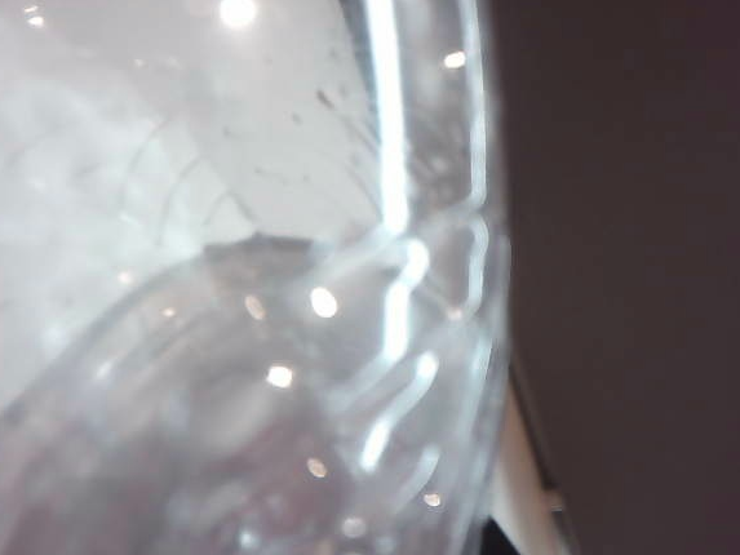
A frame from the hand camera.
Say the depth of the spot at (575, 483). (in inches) 23.6
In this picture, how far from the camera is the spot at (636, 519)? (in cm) 58.0
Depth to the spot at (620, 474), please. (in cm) 56.7
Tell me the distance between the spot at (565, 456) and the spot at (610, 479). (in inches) 1.8
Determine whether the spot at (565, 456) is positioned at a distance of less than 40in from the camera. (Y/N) Y
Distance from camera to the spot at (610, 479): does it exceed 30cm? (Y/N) Y
